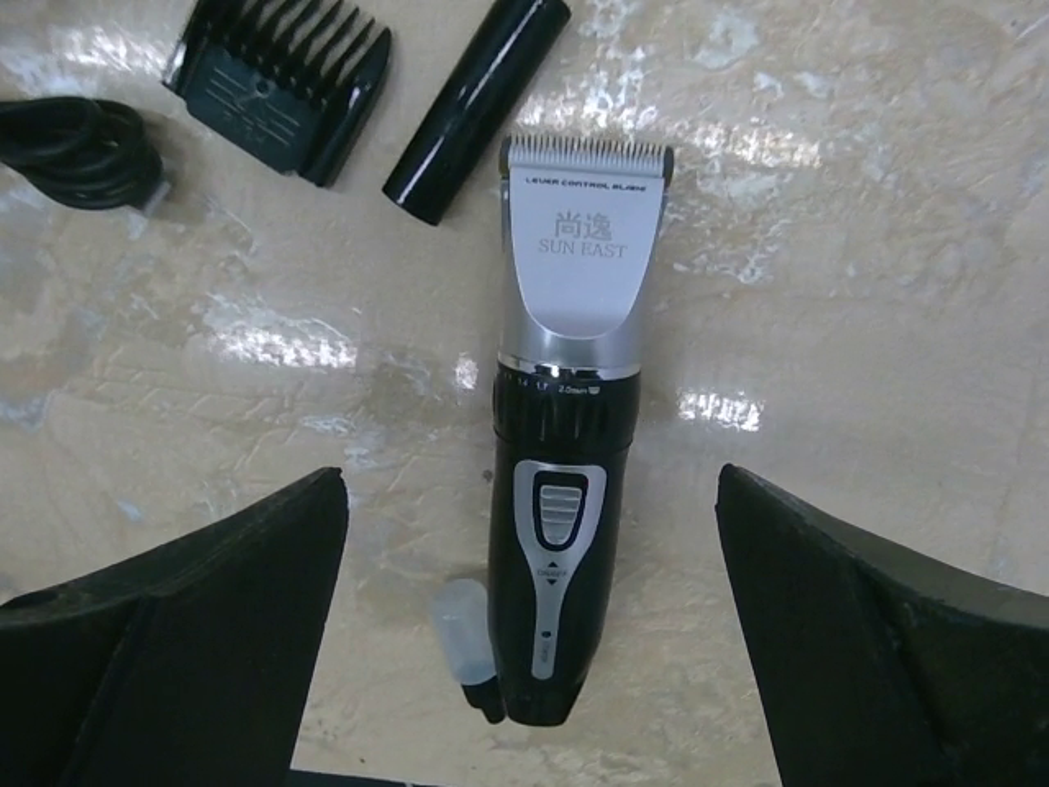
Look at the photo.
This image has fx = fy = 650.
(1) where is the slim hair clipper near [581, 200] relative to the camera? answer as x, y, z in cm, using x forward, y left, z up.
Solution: [16.0, -1.1, 5.0]
